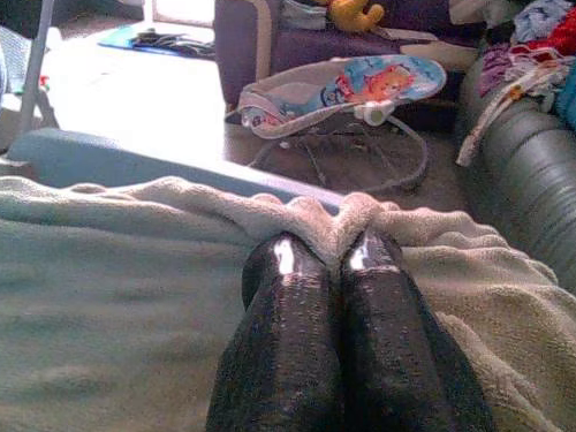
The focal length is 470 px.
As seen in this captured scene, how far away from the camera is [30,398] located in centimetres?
8.1

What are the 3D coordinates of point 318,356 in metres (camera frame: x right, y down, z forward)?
(0.004, 0.018, 0.058)

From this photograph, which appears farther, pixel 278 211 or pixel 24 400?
pixel 278 211

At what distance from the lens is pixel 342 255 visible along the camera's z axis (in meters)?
0.090

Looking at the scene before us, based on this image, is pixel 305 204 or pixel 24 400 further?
pixel 305 204

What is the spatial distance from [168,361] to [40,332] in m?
0.029

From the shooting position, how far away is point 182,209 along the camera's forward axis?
0.393 feet

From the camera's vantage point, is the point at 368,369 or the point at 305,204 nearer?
the point at 368,369

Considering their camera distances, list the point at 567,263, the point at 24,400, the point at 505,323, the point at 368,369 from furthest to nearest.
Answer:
1. the point at 567,263
2. the point at 505,323
3. the point at 24,400
4. the point at 368,369

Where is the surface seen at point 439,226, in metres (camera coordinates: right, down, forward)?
(0.044, 0.003, 0.135)

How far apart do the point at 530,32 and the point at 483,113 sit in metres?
0.295

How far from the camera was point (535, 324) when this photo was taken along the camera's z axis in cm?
9.9

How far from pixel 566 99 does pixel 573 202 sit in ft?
1.028

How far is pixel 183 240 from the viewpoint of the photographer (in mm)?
115

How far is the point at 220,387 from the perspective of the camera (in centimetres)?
6.2

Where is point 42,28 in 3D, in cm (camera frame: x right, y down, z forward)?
(-40.4, -30.8, 76.5)

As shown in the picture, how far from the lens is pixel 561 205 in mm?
864

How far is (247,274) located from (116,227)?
0.046 m

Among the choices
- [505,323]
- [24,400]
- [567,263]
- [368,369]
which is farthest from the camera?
[567,263]

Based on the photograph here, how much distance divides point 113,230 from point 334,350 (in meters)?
0.076

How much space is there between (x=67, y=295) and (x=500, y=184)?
1.137 meters

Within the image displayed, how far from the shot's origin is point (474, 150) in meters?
1.275

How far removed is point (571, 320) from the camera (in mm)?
104
